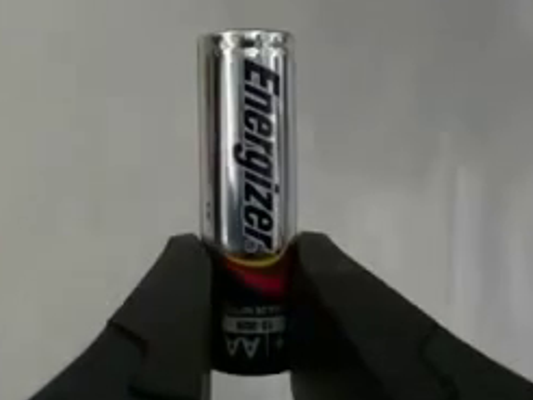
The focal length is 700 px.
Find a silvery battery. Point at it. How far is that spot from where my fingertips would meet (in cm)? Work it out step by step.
Where the fingertips would meet: at (245, 269), depth: about 11.0 cm
Silvery battery: at (245, 55), depth: about 9.4 cm
Ahead = object depth - fingertip depth = 9.4 - 11.0 = -1.6 cm
Right of the fingertips: about -0.1 cm
Down from the fingertips: about -3.1 cm
Straight-line distance = sqrt(ahead^2 + right^2 + down^2) = sqrt((-1.6)^2 + (-0.1)^2 + (-3.1)^2) = 3.5 cm
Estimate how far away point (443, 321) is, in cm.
14.2
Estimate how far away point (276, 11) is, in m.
0.193
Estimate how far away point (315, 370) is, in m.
0.084
